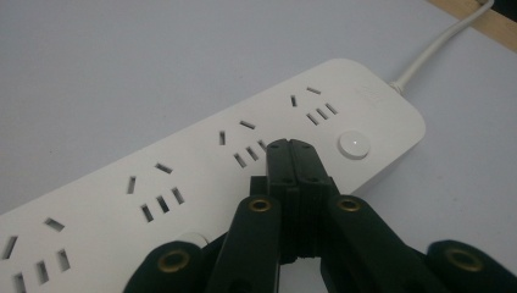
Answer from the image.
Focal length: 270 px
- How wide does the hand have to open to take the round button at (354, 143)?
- 1.4 centimeters
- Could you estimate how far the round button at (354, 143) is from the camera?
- 12.3 centimeters
